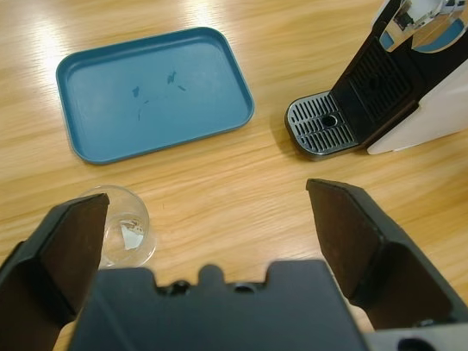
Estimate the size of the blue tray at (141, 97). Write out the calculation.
Real span ~ 24.1 cm
Edges: (64, 114), (240, 70)
Span in the image = sqrt((240 - 64)**2 + (114 - 70)**2) = 181 px
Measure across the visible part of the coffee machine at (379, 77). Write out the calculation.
Real span ~ 15.4 cm
Edges: (379, 11), (379, 152)
Span in the image = 152 - 11 = 141 px
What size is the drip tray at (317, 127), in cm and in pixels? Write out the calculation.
Real span ~ 8.4 cm
Edges: (301, 98), (332, 154)
Span in the image = sqrt((332 - 301)**2 + (154 - 98)**2) = 64 px
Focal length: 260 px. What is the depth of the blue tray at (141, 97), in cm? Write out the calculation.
Distance = focal length * real span / span in the image = 260 * 24.1 / 181 = 34.6 cm
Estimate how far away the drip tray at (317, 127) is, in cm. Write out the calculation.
Distance = focal length * real span / span in the image = 260 * 8.4 / 64 = 34.1 cm
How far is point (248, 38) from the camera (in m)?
0.384
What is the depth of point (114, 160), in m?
0.312
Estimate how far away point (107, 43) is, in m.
0.366
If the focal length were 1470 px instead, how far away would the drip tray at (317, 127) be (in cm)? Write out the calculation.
Distance = focal length * real span / span in the image = 1470 * 8.4 / 64 = 192.9 cm
